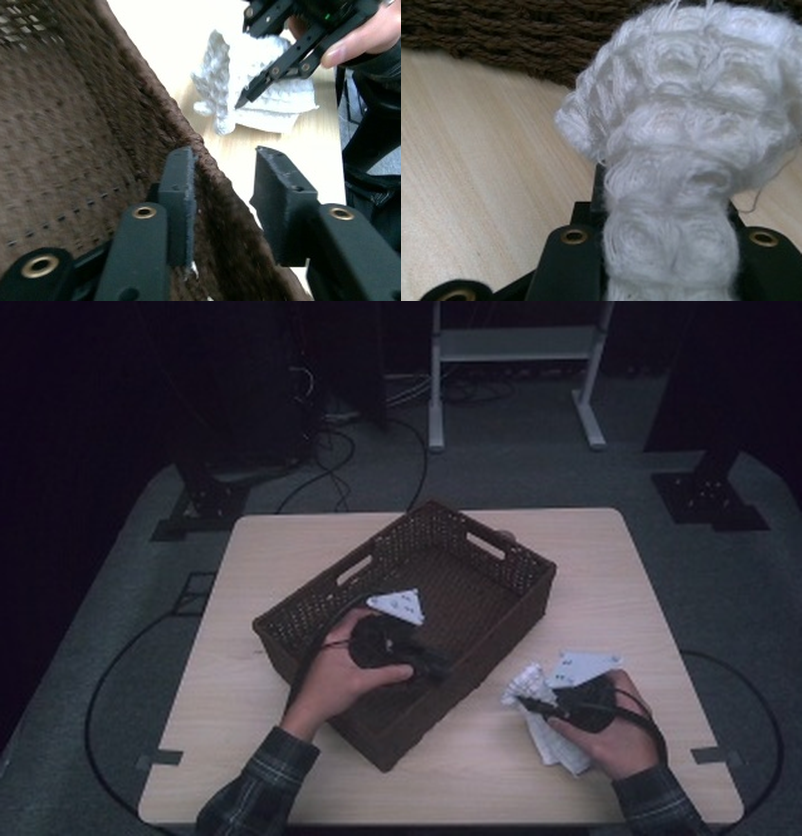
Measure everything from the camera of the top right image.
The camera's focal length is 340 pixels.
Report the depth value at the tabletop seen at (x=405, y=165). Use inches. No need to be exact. 6 in
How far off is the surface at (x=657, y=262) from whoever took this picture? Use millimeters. 64 mm
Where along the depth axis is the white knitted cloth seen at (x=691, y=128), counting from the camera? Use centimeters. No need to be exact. 7 cm
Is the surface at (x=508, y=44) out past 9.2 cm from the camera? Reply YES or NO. YES
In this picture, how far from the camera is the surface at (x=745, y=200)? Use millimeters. 166 mm
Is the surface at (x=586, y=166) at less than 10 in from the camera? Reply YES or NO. YES
